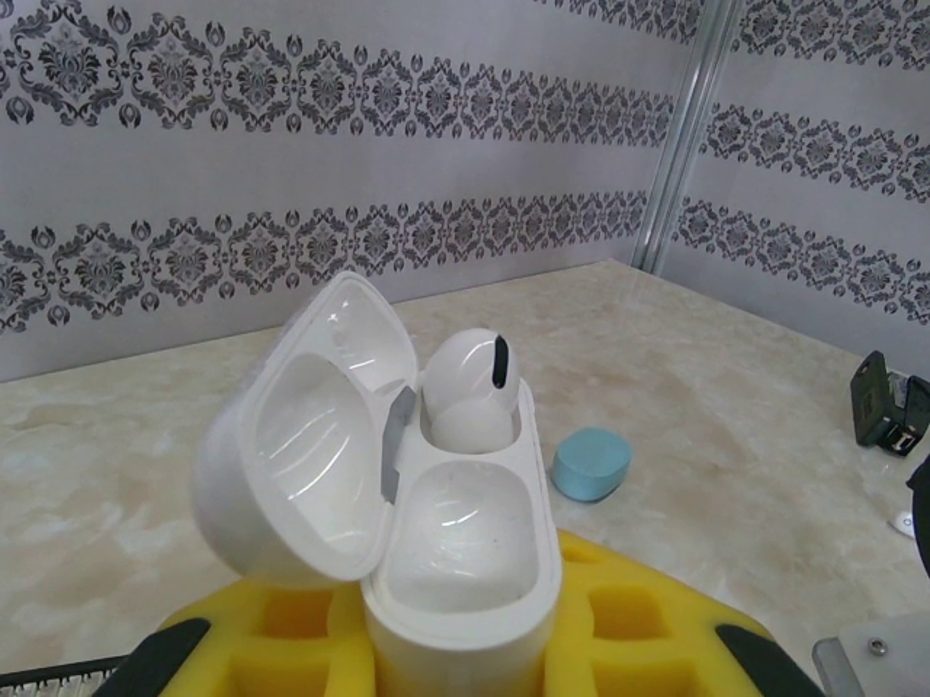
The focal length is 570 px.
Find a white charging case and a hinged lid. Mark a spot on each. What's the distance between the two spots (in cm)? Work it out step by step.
White charging case: pixel (324, 487), depth ≈ 6.1 cm
Hinged lid: pixel (295, 475), depth ≈ 5.9 cm
Gap in the image plane ≈ 0.3 cm
Depth gap = 6.1 - 5.9 = 0.2 cm
Total distance = √(gap in the image plane² + depth gap²) = √(0.3² + 0.2²) = 0.4 cm
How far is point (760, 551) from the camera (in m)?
0.346
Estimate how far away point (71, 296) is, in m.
0.395
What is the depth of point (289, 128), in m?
0.452
